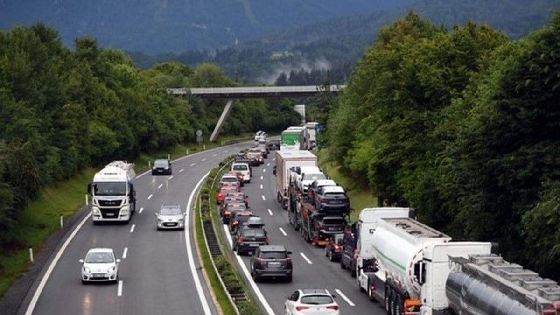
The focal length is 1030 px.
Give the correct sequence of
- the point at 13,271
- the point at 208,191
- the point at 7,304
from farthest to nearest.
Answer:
the point at 208,191 → the point at 13,271 → the point at 7,304

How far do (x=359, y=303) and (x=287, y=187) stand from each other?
32.8m

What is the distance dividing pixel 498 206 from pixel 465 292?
1212 centimetres

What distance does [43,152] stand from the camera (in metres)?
62.6

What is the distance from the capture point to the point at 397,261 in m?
34.7

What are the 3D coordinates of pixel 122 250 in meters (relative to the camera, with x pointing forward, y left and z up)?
(52.97, 8.05, -4.76)

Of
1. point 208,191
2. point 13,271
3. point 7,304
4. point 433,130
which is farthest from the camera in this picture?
point 208,191

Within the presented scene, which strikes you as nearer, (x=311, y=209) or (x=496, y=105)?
(x=496, y=105)

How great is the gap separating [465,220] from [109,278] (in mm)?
15020

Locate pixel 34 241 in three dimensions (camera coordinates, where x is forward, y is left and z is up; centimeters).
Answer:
(5412, 1285, -443)

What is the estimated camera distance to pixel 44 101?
73.0m

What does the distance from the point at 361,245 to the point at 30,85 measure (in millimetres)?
37247

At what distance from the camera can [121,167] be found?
6438cm

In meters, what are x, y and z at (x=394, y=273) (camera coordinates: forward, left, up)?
(35.34, -3.90, -3.98)

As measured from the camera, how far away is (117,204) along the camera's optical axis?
6122 centimetres

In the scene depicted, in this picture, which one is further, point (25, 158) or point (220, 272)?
point (25, 158)

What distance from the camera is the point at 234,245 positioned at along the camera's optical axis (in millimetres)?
53906

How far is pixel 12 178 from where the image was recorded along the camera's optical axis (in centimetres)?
5081

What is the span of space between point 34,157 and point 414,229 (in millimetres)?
29913

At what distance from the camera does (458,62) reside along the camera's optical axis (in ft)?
191

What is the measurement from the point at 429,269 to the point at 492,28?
39.3 meters

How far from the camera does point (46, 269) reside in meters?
47.4
